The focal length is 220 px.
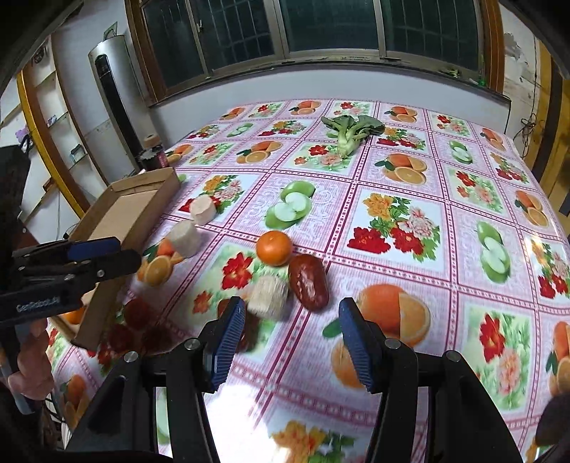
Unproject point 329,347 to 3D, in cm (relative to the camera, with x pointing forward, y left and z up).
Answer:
(14.8, -2.9, -7.6)

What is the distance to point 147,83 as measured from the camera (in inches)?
50.09

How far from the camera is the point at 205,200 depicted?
25.7 centimetres

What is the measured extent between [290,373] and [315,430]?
0.160ft

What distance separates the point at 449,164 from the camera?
0.27 m

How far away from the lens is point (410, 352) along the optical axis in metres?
0.07

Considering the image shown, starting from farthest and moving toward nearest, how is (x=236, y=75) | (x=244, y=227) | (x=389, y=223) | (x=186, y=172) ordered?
(x=236, y=75), (x=186, y=172), (x=244, y=227), (x=389, y=223)

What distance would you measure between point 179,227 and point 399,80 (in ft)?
4.13

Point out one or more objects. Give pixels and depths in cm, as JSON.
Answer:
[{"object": "cardboard tray", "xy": [121, 214], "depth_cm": 31.8}, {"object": "green leafy vegetable", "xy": [351, 132], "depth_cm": 32.0}, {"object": "real orange", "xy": [274, 248], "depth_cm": 19.0}, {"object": "pale cut chunk", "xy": [268, 296], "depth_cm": 15.8}]

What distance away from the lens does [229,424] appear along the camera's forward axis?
11.6 centimetres

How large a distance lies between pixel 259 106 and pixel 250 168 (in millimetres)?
389

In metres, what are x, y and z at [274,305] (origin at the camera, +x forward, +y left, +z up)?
(0.155, 0.012, -0.043)

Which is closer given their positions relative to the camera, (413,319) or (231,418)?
(231,418)

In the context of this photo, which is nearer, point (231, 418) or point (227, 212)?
point (231, 418)

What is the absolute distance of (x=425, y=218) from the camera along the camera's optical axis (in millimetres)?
210

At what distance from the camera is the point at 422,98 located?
0.83 m

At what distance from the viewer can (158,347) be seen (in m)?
0.16

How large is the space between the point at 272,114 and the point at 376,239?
0.47 meters
